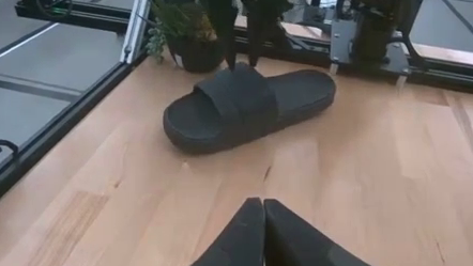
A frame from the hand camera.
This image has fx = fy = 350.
### Approach-axis distance from fingertips to the black slide at column 241, row 105, please. [inches] Answer in JSON.
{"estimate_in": 10.7}

### How far laterally do the gripper fingers have to travel to be aligned with the black slide at column 241, row 105 (inches)? Answer in JSON. Count left as positive.
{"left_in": 0.1}

